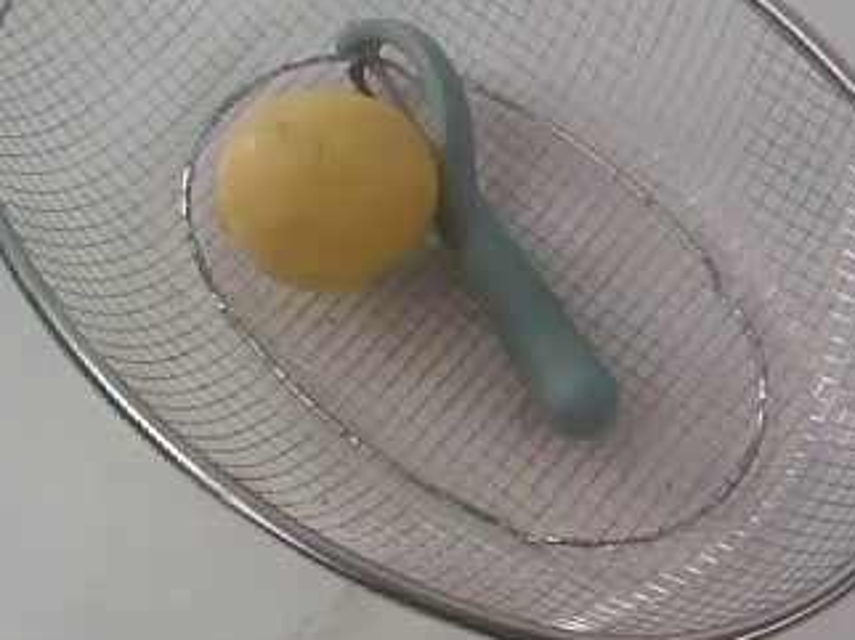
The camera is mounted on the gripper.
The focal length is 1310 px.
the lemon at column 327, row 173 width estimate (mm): 60
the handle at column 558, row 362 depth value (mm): 403
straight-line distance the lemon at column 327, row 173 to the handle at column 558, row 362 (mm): 95
